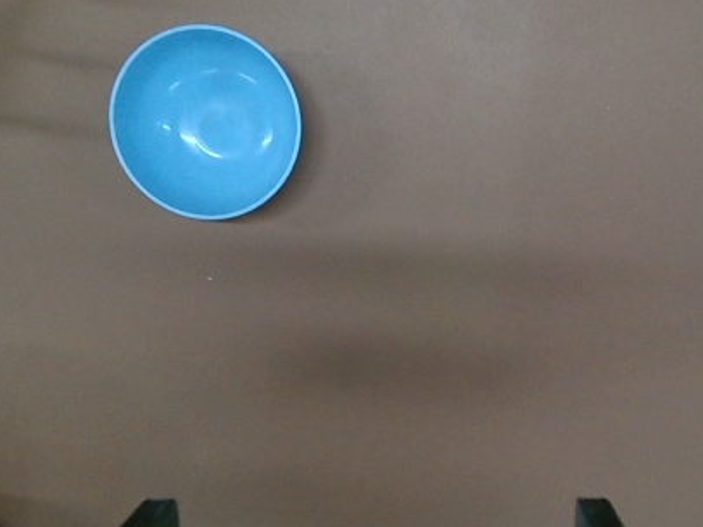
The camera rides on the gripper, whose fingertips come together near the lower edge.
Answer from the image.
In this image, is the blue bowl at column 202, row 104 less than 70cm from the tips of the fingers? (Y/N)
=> Y
